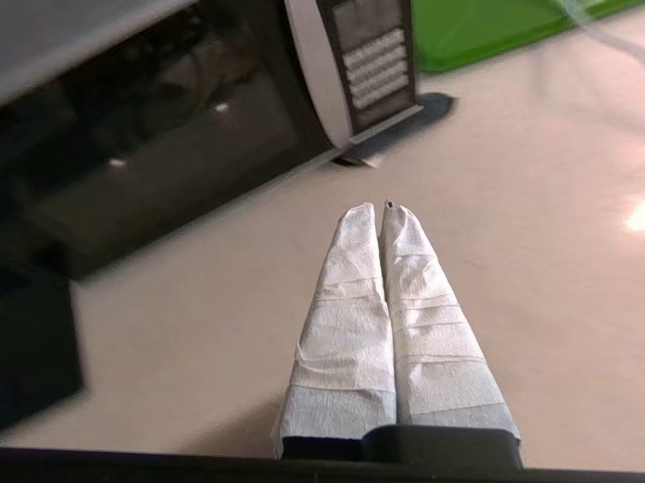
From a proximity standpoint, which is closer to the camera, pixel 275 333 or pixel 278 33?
pixel 278 33

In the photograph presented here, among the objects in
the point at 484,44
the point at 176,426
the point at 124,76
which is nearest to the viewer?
the point at 124,76

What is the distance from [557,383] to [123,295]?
0.51m

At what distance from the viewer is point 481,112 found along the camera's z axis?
0.57m

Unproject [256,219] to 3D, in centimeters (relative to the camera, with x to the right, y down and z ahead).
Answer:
(-8.7, -3.0, 57.4)

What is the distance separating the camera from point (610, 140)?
50.9cm

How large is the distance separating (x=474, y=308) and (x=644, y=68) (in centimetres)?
39.3

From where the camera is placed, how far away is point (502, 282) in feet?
1.53

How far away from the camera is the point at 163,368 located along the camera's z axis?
0.51 metres

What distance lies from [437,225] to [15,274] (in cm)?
58.5

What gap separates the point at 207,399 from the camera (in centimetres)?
47.8

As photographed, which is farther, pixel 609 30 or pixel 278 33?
pixel 609 30

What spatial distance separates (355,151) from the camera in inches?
22.15

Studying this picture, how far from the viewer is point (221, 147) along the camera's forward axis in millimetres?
464

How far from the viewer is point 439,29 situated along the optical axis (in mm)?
624

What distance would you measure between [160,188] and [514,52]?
0.51 meters

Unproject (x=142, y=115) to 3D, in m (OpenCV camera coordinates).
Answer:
(-0.164, -0.115, 0.396)

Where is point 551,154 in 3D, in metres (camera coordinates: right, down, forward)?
(0.280, -0.107, 0.520)

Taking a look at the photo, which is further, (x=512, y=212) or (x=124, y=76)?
(x=512, y=212)

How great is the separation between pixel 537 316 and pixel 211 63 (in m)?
0.40

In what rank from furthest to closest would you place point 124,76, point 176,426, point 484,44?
point 484,44 > point 176,426 > point 124,76

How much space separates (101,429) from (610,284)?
576mm

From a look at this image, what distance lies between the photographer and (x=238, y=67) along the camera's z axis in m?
0.40
